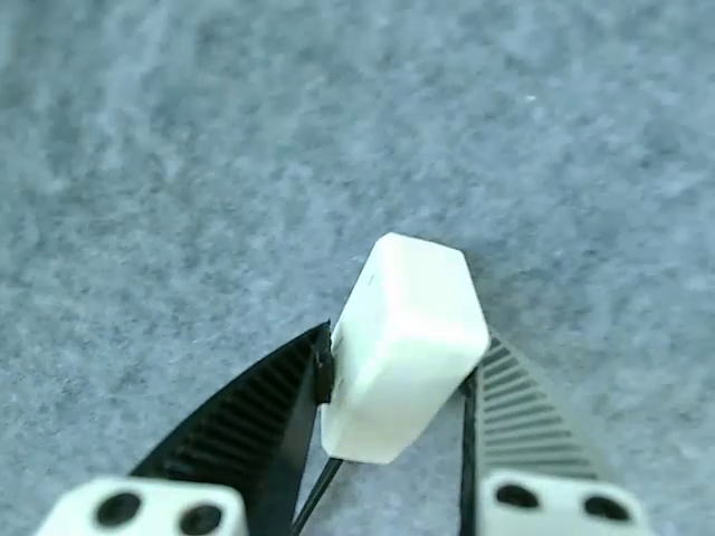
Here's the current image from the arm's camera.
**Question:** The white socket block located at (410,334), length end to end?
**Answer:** 57 mm

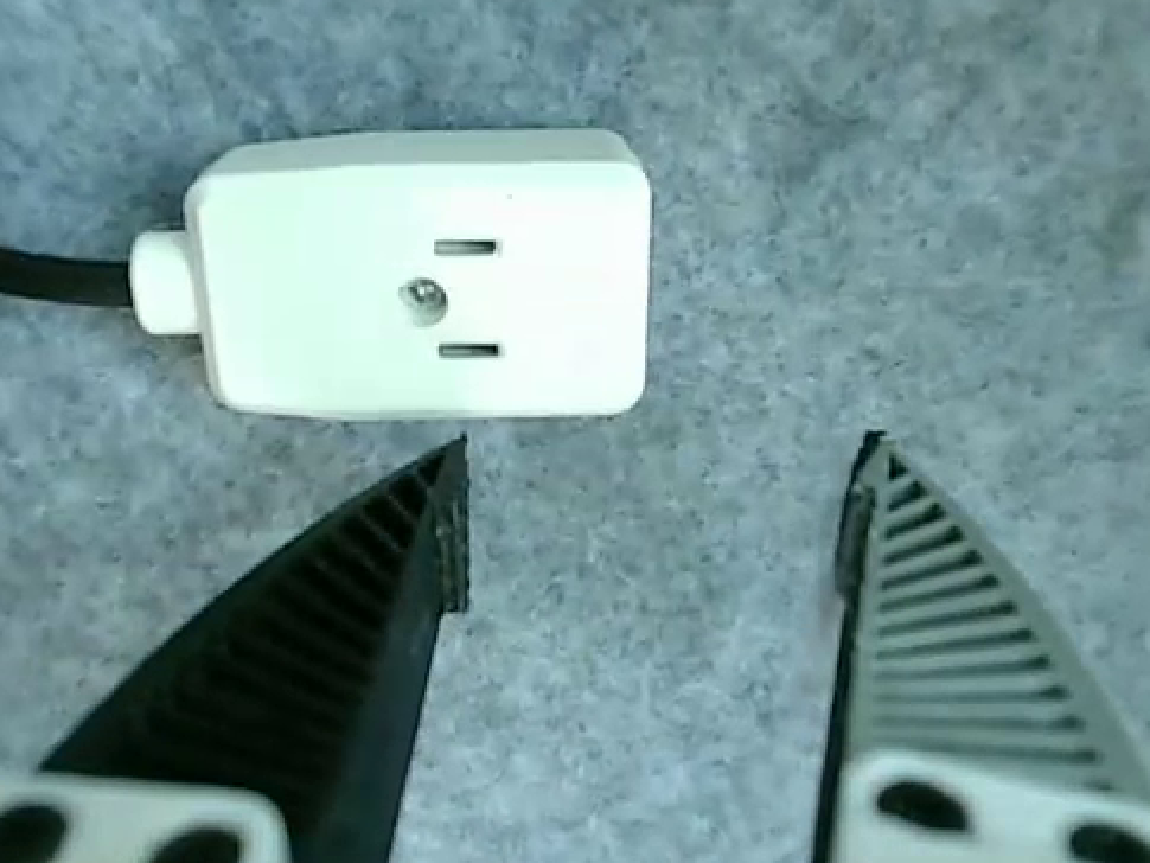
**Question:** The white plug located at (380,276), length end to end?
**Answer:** 57 mm

